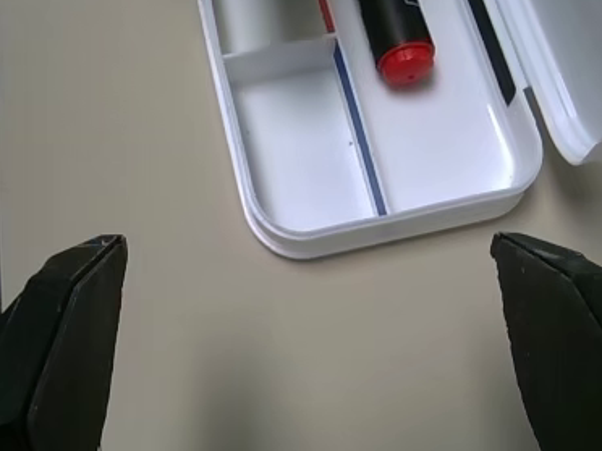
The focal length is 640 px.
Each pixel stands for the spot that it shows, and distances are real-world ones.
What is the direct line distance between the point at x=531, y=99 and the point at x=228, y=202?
approximately 96 mm
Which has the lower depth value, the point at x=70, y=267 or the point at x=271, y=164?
the point at x=70, y=267
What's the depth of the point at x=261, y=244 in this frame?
approximately 191 mm
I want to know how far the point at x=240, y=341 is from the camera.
approximately 182 mm
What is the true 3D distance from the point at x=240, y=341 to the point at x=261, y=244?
approximately 29 mm
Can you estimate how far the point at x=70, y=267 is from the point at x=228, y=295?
approximately 86 mm
